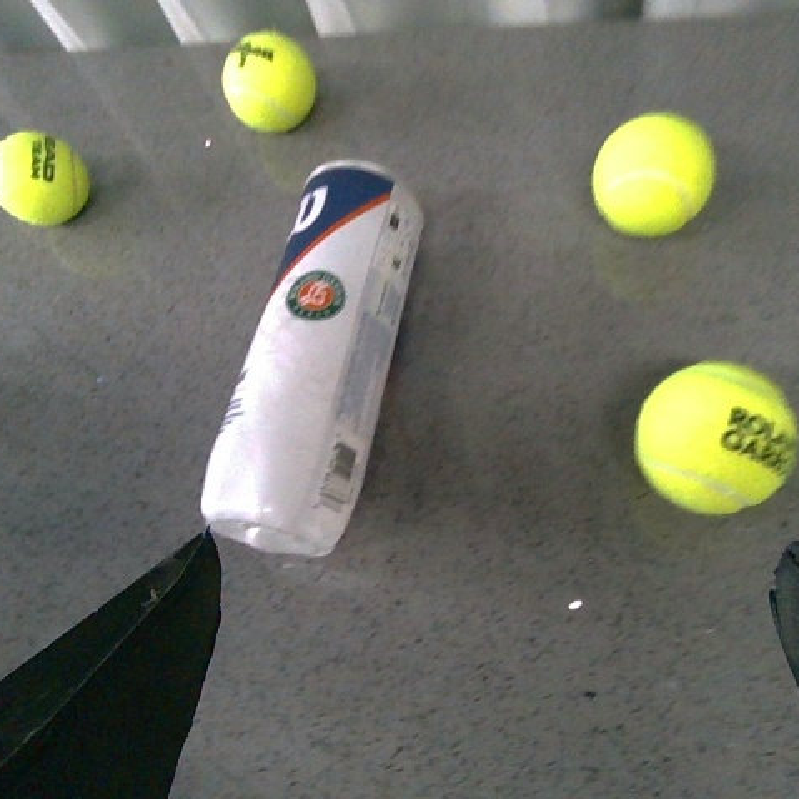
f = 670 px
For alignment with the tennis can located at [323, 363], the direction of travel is left.
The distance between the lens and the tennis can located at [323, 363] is 32.0 cm.
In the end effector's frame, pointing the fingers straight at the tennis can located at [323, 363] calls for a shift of 6.0 cm left and 7.2 cm down.
